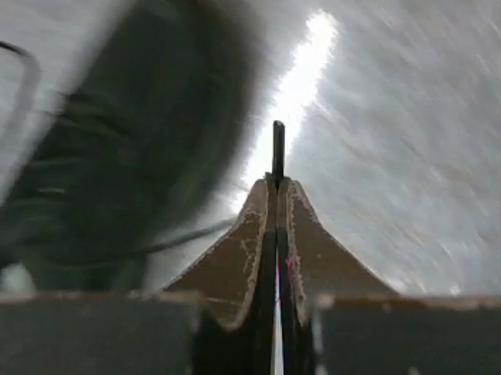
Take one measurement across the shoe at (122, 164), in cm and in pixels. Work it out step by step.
Physical span ≈ 10.1 cm
Opposite edges: (53, 120), (194, 210)
Span in pixels = √((194 - 53)² + (210 - 120)²) = 167 px
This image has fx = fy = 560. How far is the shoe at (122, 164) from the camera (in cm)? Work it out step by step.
Depth = focal length × physical span / span in pixels = 560 × 10.1 / 167 = 33.9 cm
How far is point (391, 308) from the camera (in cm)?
3.4
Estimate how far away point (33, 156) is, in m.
0.315
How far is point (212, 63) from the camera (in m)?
0.317
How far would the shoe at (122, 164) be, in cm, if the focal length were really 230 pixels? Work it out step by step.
Depth = focal length × physical span / span in pixels = 230 × 10.1 / 167 = 13.9 cm
